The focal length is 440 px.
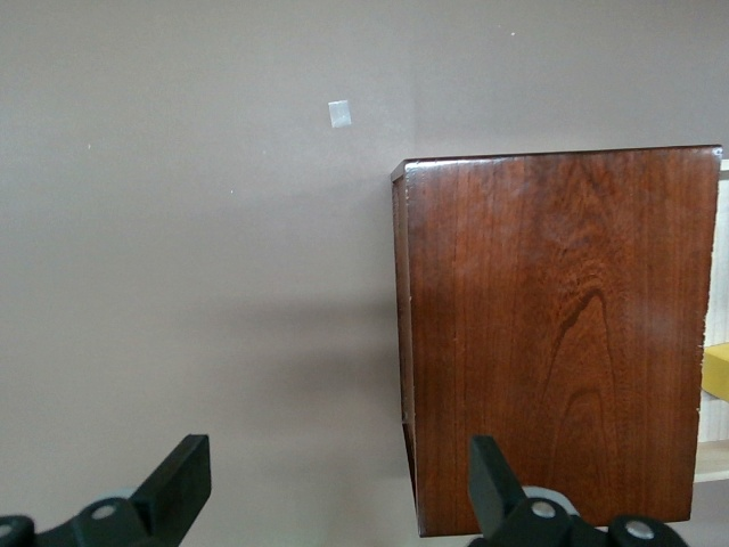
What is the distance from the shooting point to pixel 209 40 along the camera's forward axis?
1.721 ft

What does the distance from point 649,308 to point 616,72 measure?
1.082 ft

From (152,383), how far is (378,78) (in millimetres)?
499

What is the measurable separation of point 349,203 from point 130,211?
27.9 cm

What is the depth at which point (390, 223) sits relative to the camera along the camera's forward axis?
566mm

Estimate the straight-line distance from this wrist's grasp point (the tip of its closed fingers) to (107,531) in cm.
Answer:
8.1

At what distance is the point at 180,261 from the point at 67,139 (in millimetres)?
200

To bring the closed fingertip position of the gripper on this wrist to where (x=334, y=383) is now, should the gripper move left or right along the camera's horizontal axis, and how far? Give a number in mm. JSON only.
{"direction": "left", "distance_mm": 36}

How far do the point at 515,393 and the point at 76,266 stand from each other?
55.4 centimetres

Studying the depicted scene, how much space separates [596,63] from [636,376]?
383mm

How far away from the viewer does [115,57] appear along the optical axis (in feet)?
1.73

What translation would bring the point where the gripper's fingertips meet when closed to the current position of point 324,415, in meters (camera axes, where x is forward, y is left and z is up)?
(0.446, 0.051, -0.127)

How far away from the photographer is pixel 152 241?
566 millimetres

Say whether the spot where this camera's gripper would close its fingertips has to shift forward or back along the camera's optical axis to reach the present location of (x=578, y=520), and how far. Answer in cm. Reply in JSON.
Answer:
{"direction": "back", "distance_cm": 5.9}

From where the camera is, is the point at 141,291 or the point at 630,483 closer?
the point at 630,483

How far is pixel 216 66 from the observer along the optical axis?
1.738 ft

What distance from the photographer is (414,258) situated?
0.36 metres

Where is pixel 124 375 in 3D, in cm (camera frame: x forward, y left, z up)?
(59.7, 33.2, -13.2)

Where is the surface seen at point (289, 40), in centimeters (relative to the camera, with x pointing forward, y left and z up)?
(52.6, 9.4, 28.5)

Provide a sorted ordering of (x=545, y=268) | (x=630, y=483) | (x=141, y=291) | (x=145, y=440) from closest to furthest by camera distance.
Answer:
(x=545, y=268), (x=630, y=483), (x=141, y=291), (x=145, y=440)

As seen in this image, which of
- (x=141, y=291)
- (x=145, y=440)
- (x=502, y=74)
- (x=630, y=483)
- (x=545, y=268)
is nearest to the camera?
(x=545, y=268)

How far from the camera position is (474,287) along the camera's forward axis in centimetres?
36.7

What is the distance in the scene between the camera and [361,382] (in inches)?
23.71

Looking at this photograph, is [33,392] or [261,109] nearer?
[261,109]

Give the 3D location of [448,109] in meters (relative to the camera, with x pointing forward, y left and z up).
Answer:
(0.542, -0.099, 0.207)

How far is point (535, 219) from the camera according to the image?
358 millimetres

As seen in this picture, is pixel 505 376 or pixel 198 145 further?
pixel 198 145
